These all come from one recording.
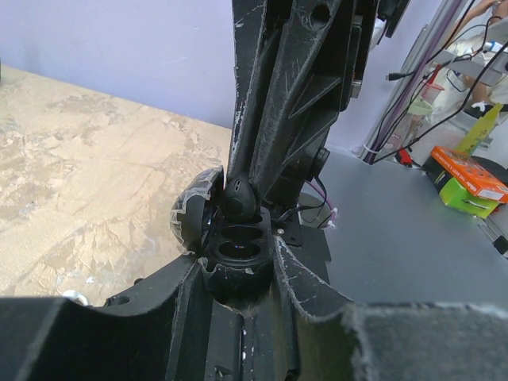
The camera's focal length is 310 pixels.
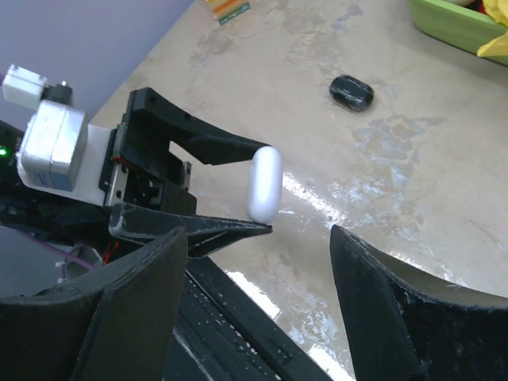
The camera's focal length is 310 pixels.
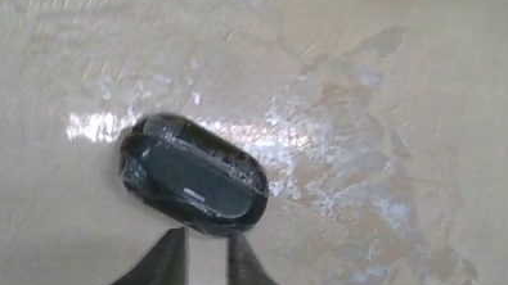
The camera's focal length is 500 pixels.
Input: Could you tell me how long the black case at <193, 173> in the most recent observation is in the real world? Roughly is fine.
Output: The real-world length of the black case at <193, 173> in the most recent observation comes to approximately 66 millimeters.
